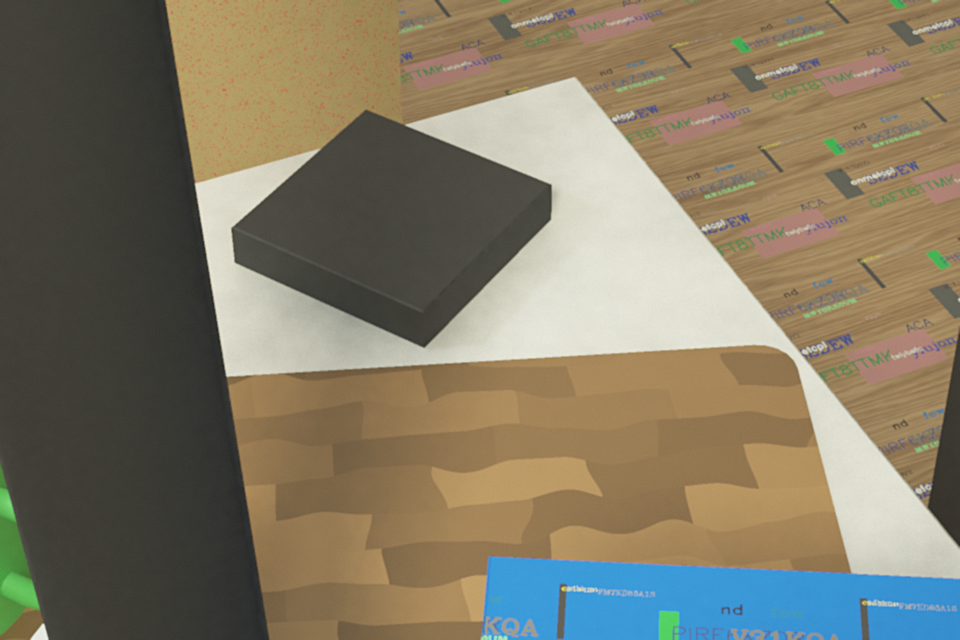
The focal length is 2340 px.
Which object lies further away from the lens, the box located at [393, 226] or the surface at [855, 149]? Answer in a sentence.
Between the box located at [393, 226] and the surface at [855, 149], the greater distance from the camera belongs to the surface at [855, 149].
Which sits closer to the camera, the surface at [484, 199] or the surface at [869, 311], in this frame? Answer in a sentence.
Comparing how far the surface at [484, 199] and the surface at [869, 311] are from the camera, the nearer is the surface at [484, 199].
Along the camera's viewing axis, how much farther is the surface at [506, 401] than the surface at [87, 231]? Answer in a sentence.
Depth-wise, the surface at [506, 401] exceeds the surface at [87, 231] by 17.5 inches.
Identify whichever of the surface at [187, 407] and the surface at [331, 131] lies farther from the camera. Answer in a sentence.
Between the surface at [331, 131] and the surface at [187, 407], the one that lies farther from the camera is the surface at [331, 131].
Estimate how far the surface at [484, 199] lies from the box located at [393, 226] in the physical scene. Answer in a sentence.
distance from the box located at [393, 226] to the surface at [484, 199] is roughly 1.7 inches
